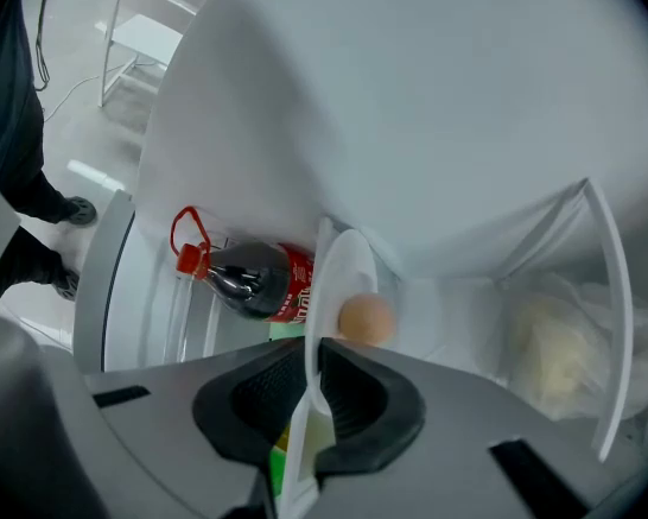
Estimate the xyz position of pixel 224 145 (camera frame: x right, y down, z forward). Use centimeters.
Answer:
(-5.9, -6.8, 8.7)

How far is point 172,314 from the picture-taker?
0.849 ft

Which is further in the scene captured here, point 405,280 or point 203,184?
point 405,280

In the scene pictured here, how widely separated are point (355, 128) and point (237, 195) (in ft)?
0.354

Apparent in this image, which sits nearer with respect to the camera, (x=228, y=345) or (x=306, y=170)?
(x=306, y=170)

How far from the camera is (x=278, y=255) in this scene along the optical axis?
0.675 feet

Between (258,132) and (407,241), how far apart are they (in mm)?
168

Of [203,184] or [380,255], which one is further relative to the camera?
[380,255]

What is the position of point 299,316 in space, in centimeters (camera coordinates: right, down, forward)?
(-3.2, 7.5, 23.0)

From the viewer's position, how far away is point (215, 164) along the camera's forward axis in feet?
0.335

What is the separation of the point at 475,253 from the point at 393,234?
12.1 centimetres

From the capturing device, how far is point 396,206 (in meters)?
0.127

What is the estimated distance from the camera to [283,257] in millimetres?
208

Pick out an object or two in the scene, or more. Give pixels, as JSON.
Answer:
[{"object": "white plastic bag", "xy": [557, 345]}]

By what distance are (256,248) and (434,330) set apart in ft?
1.119

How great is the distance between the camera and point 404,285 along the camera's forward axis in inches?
13.64

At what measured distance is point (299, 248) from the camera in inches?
9.11

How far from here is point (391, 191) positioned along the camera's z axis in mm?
112
